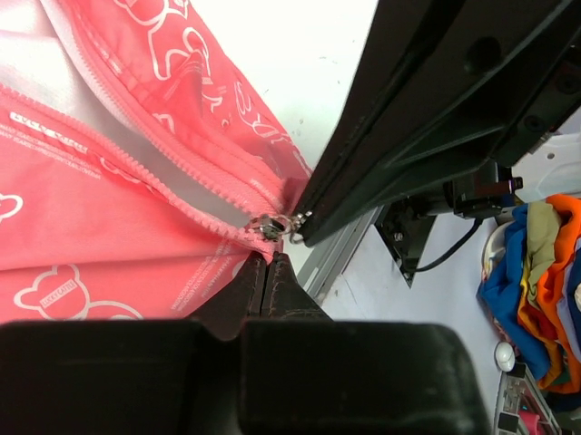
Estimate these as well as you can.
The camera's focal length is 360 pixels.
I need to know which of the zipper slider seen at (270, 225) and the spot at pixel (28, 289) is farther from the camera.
The spot at pixel (28, 289)
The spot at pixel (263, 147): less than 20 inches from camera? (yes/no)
Yes
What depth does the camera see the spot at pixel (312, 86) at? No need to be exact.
Approximately 16 inches
